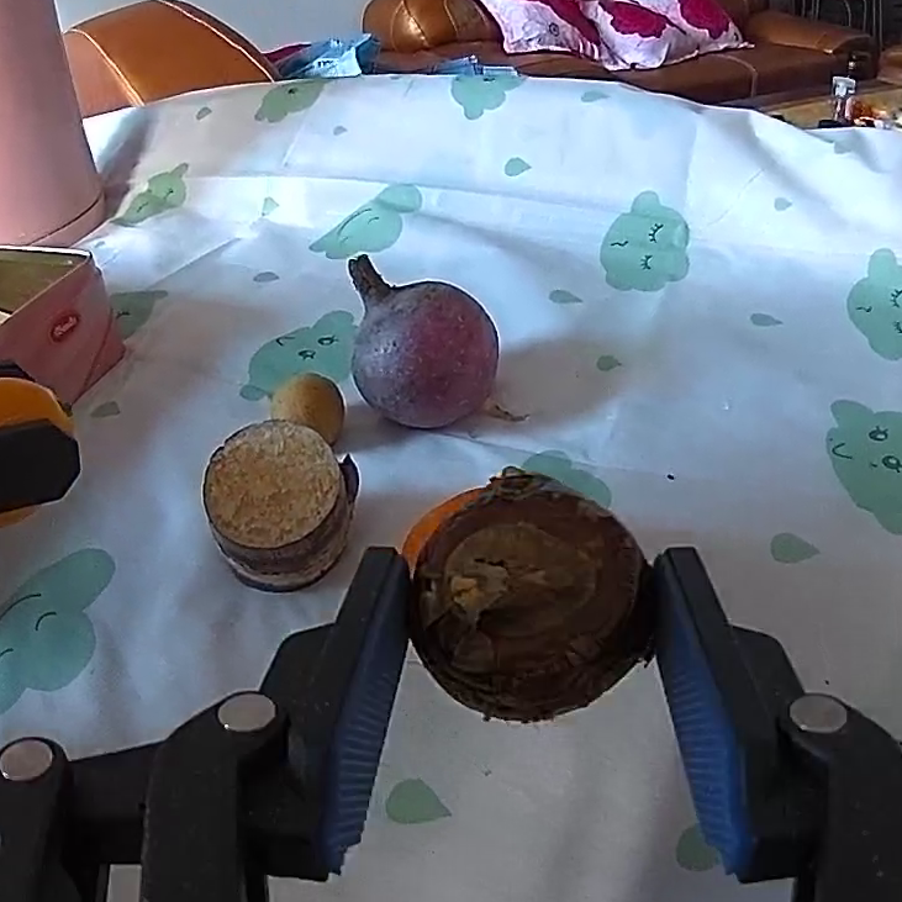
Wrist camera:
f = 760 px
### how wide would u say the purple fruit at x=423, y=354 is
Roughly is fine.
Roughly 5 cm.

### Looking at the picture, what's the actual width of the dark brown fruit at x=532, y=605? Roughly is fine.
Around 4 cm, I'd say.

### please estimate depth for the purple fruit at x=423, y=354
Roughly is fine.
Maybe 23 cm.

